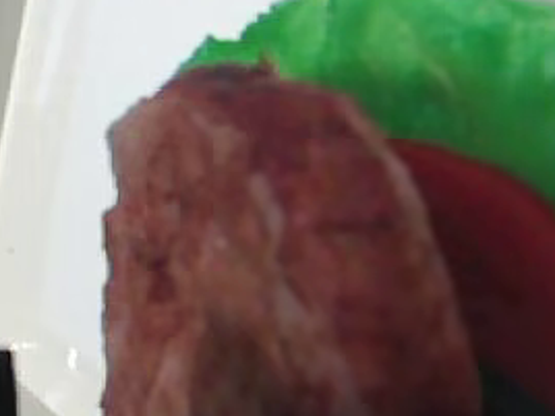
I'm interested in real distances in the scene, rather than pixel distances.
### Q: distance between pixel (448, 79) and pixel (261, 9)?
5.9 centimeters

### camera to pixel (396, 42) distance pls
15.1 centimeters

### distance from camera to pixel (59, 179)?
23.9 centimeters

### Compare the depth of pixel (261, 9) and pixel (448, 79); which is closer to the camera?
Pixel (448, 79)

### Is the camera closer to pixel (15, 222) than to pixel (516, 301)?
No

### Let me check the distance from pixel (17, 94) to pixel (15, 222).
3.3 centimeters

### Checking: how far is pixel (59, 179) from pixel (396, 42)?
11.4 centimeters

